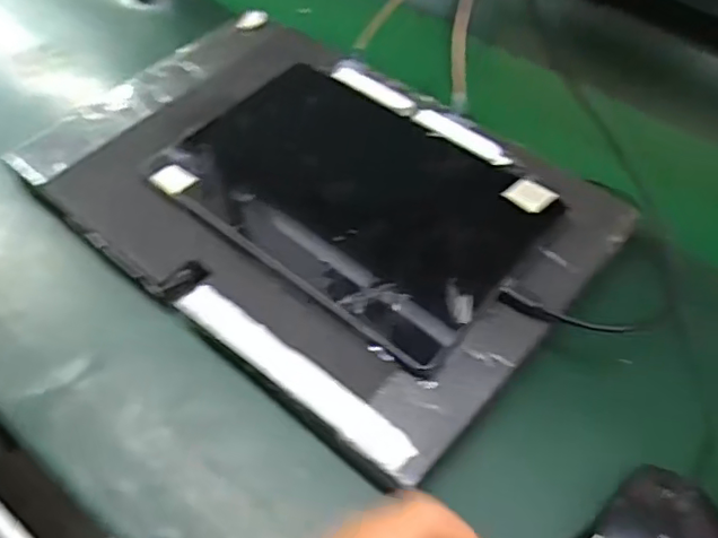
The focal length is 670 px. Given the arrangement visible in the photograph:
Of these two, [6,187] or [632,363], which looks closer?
[632,363]

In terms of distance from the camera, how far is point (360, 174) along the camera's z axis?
1.559ft

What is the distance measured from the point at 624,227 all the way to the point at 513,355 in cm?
13.2

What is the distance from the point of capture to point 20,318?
0.44 meters

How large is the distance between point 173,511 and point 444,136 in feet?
1.02

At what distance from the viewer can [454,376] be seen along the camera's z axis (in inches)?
15.20

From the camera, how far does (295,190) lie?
0.47m

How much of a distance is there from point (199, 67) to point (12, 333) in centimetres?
26.2

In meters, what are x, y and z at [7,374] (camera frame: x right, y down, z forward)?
(-0.220, 0.066, 0.419)

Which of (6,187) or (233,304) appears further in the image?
(6,187)

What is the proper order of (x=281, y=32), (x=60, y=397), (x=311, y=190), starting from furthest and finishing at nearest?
(x=281, y=32) → (x=311, y=190) → (x=60, y=397)

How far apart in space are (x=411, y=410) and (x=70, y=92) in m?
0.44

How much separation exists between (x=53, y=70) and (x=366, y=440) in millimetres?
456

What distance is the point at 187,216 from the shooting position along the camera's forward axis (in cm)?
45.5

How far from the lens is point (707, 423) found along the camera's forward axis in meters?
0.41

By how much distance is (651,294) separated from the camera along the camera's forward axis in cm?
45.1

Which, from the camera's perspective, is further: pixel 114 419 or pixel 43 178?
pixel 43 178

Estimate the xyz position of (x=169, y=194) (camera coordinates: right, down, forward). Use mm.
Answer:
(-130, -51, 461)

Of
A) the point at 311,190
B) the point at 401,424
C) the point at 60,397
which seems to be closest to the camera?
the point at 401,424

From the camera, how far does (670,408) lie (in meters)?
0.41

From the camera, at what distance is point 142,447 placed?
0.39m

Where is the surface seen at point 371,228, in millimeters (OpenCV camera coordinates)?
(9, -26, 440)

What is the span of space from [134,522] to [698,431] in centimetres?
32.7
